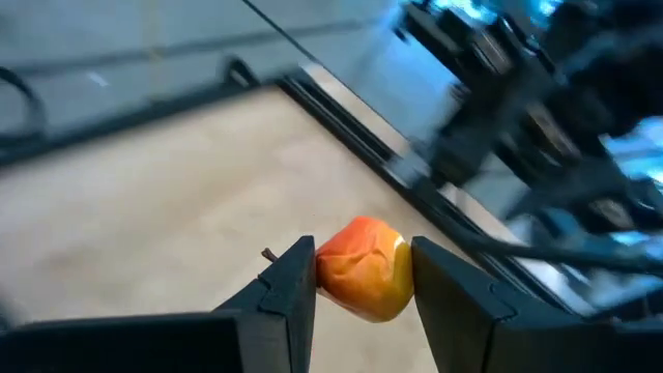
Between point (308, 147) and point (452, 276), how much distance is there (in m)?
0.554

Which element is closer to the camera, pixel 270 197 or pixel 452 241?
pixel 270 197

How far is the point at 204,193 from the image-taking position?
0.458 metres

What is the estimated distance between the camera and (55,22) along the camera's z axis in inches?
67.36

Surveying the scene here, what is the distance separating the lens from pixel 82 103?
4.882 feet

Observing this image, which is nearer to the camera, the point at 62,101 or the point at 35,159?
the point at 35,159

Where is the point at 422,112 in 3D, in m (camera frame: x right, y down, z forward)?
(0.776, -0.684, 2.959)

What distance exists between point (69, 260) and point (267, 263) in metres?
0.208

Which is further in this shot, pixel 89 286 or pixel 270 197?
pixel 270 197

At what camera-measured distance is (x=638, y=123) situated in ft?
0.694

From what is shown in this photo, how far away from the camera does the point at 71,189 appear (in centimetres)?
38.0

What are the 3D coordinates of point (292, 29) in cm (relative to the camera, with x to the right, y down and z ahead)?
(-35.5, -136.8, 284.8)

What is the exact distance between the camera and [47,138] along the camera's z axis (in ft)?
1.278

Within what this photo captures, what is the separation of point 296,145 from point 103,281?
1.176ft

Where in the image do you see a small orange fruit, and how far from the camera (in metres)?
(363,267), 0.091 metres

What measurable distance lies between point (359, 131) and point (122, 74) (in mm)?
1593

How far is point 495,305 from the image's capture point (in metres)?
0.063

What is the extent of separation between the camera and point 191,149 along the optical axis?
492 mm
